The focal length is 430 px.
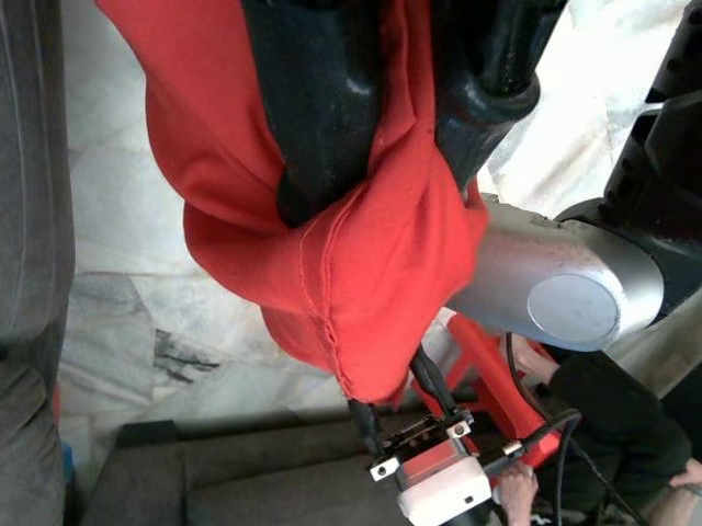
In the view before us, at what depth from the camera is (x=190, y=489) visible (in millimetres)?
1016

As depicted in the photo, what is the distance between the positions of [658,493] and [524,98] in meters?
1.397

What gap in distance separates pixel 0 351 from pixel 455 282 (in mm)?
481

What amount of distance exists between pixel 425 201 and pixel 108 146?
0.830 metres

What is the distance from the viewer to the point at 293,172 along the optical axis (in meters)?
0.067

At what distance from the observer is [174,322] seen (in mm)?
990

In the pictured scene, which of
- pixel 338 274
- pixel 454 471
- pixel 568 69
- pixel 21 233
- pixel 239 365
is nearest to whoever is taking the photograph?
pixel 338 274

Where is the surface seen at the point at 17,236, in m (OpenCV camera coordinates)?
(-0.287, -0.020, 0.365)

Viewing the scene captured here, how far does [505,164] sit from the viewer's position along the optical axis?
3.504 ft

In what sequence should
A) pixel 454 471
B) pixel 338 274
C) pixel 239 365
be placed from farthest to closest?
pixel 239 365 → pixel 454 471 → pixel 338 274

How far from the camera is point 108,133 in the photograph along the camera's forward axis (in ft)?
2.396

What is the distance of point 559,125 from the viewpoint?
1.055 meters

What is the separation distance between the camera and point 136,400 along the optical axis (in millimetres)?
1088

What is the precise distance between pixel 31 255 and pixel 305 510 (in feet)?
2.943

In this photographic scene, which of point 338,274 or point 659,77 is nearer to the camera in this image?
point 338,274

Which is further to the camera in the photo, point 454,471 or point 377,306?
point 454,471

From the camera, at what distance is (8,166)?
335 mm

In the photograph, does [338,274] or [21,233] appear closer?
[338,274]

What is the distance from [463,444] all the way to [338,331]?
0.212 metres

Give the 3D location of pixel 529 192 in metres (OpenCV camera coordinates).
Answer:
(0.466, -0.180, 1.153)

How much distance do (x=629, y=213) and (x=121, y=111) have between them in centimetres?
74.9

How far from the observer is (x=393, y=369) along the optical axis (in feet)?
0.287

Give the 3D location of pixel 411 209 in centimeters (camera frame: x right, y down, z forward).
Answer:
(0.8, -0.7, 6.1)
